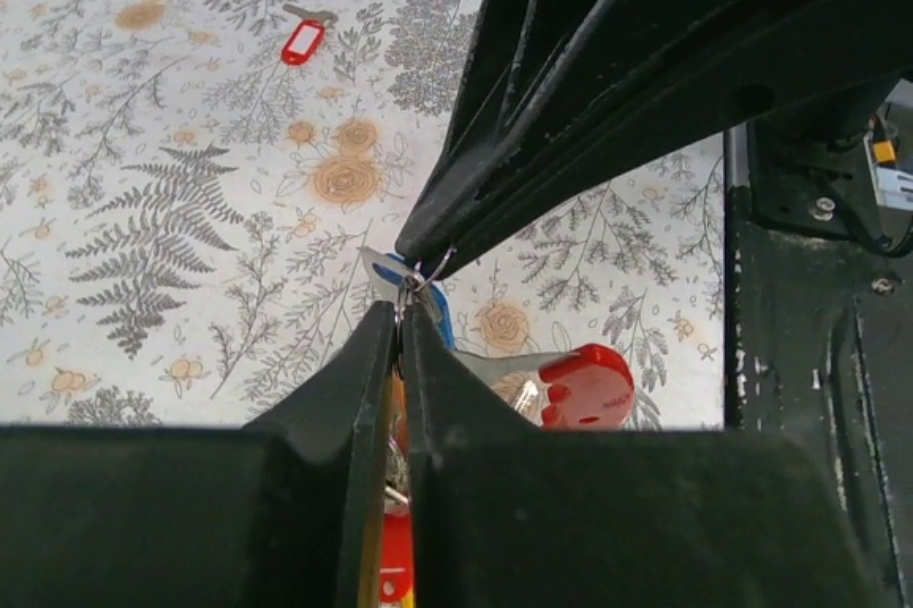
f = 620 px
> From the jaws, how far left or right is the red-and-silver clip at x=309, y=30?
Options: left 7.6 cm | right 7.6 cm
left 7.6 cm
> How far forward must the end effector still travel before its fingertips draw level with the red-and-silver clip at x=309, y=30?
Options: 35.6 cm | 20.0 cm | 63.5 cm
35.6 cm
